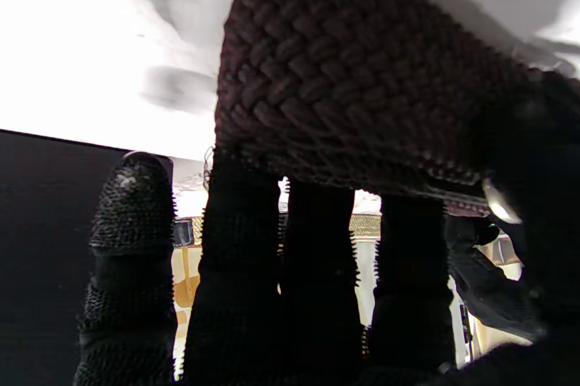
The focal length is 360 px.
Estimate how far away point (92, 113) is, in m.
0.13
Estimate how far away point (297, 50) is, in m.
0.07
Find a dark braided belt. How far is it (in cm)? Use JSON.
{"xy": [361, 83], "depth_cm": 6.5}
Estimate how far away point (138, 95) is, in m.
0.12
